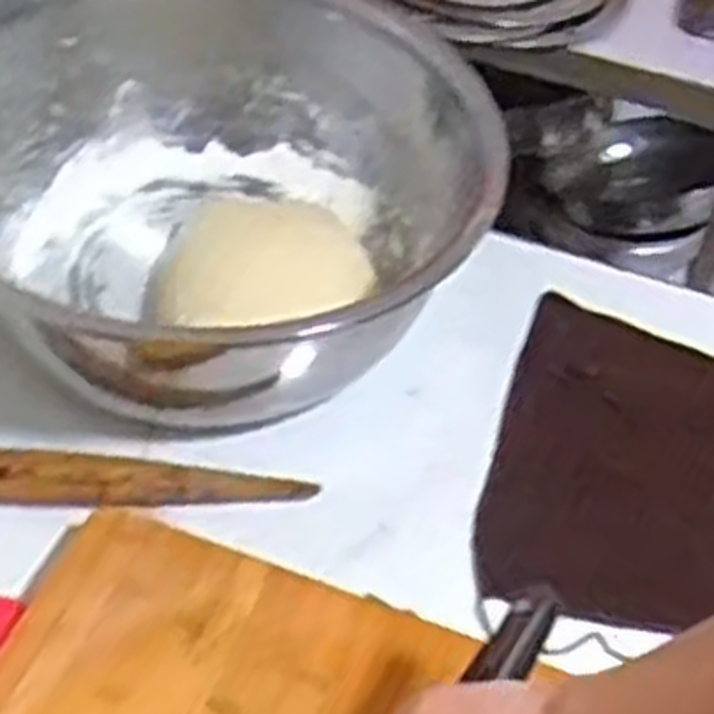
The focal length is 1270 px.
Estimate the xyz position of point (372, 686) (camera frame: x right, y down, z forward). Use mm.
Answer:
(10, 177, 712)

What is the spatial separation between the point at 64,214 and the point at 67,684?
0.452 metres

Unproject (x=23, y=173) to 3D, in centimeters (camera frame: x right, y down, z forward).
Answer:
(-25.2, -14.1, 98.7)

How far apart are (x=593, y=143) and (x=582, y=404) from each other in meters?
0.780

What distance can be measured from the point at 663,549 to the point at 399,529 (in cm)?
21.8

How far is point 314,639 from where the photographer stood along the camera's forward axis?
727mm

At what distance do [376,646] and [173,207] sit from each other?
1.404 ft

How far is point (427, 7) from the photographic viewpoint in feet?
3.835

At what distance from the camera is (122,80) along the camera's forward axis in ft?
3.343

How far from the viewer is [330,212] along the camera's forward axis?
3.296ft

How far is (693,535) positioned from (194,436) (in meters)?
0.365

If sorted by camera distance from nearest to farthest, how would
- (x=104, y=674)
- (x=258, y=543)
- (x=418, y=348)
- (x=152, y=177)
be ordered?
(x=104, y=674), (x=258, y=543), (x=418, y=348), (x=152, y=177)

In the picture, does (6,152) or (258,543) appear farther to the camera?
(6,152)

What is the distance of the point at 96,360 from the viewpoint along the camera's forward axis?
2.648 feet

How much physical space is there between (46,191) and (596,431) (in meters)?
0.465

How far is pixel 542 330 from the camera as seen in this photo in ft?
3.152

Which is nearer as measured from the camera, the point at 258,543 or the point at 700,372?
the point at 258,543

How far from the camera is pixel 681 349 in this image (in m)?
0.957

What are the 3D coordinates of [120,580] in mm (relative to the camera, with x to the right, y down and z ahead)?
(-130, 123, 744)

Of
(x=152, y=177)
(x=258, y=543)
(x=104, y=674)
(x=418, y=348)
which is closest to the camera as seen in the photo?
(x=104, y=674)

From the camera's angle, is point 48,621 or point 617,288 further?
point 617,288

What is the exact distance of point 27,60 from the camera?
37.68 inches

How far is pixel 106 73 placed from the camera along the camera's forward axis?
1.015 m
